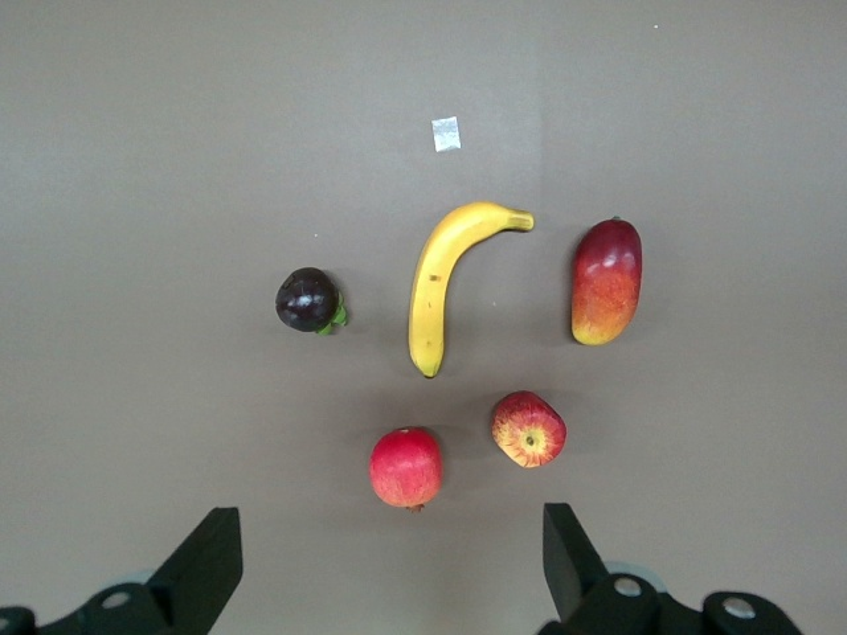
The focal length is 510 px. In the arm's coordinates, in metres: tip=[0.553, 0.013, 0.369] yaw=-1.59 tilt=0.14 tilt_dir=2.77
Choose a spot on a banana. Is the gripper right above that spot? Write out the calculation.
Banana: pixel (442, 285)
Going straight down, the gripper lands at: (433, 311)
Offset right in the picture: about 0.009 m
Offset up in the picture: about 0.025 m
Picture right, in the arm's axes = (cos(yaw), sin(yaw)) = (cos(-1.59), sin(-1.59)) = (-0.019, -1.000)
Picture up, in the arm's axes = (-sin(yaw), cos(yaw)) = (1.000, -0.019)
Move = offset right * picture right + offset up * picture up = 0.009 * (-0.019, -1.000) + 0.025 * (1.000, -0.019) = (0.025, -0.009) m
New position = tip + move = (0.553, 0.013) + (0.025, -0.009) = (0.578, 0.004) m
Length of the move = sqrt(0.025^2 + (-0.009)^2) = 0.027 m
Lined up (within 0.02 m)? 0.027 >= 0.02, so no
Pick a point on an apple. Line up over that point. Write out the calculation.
Apple: pixel (528, 427)
Going straight down, the gripper lands at: (433, 311)
Offset right in the picture: about 0.089 m
Offset up in the picture: about -0.108 m
Picture right, in the arm's axes = (cos(yaw), sin(yaw)) = (cos(-1.59), sin(-1.59)) = (-0.019, -1.000)
Picture up, in the arm's axes = (-sin(yaw), cos(yaw)) = (1.000, -0.019)
Move = offset right * picture right + offset up * picture up = 0.089 * (-0.019, -1.000) + (-0.108) * (1.000, -0.019) = (-0.110, -0.087) m
New position = tip + move = (0.553, 0.013) + (-0.110, -0.087) = (0.443, -0.074) m
Length of the move = sqrt((-0.110)^2 + (-0.087)^2) = 0.140 m
Lined up before moving (within 0.02 m)? 0.140 >= 0.02, so no
